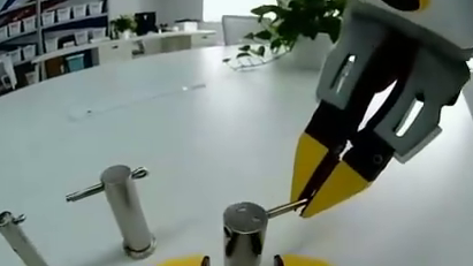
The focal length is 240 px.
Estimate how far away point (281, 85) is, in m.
0.54
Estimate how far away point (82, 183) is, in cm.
21.3
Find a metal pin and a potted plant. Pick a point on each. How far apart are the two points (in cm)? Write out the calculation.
Metal pin: at (245, 219), depth ≈ 10.1 cm
Potted plant: at (302, 23), depth ≈ 64.4 cm
Gap across the image ≈ 45.2 cm
Depth gap = 64.4 - 10.1 = 54.3 cm
Distance = sqrt(gap across the image^2 + depth gap^2) = sqrt(45.2^2 + 54.3^2) = 70.7 cm
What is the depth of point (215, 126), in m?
0.34
